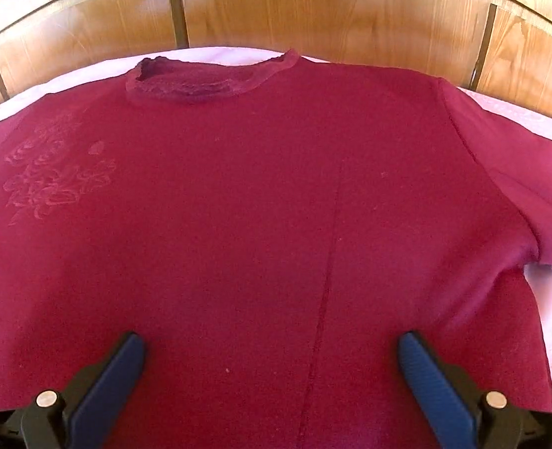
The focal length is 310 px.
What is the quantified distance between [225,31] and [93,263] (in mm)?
417

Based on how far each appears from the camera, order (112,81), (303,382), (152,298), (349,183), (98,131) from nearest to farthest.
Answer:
1. (303,382)
2. (152,298)
3. (349,183)
4. (98,131)
5. (112,81)

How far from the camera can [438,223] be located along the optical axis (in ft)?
0.471

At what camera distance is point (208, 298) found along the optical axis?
124 millimetres

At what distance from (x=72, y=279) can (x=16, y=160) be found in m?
0.169

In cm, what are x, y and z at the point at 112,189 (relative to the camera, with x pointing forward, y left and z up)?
(16.3, 9.6, 2.2)

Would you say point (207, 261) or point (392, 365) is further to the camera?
point (207, 261)

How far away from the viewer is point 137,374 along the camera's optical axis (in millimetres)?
100

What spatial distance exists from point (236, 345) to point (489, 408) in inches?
3.64

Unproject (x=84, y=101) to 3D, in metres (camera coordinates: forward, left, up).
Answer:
(0.238, 0.181, 0.123)

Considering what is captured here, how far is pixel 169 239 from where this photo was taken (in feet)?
0.464

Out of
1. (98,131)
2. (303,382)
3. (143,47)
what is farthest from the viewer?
(143,47)

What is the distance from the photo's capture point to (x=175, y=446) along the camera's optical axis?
0.279 feet

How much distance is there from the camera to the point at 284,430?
0.090 meters

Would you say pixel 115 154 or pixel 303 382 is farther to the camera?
pixel 115 154

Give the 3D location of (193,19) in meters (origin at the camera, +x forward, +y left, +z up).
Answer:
(0.386, 0.123, 0.319)

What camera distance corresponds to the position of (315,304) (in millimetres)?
122

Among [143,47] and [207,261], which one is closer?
[207,261]

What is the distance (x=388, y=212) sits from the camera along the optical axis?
149mm

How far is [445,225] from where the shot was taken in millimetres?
142

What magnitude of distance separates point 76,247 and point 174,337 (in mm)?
78

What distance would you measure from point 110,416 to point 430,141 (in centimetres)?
22.7

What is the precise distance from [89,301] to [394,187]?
16.5 centimetres
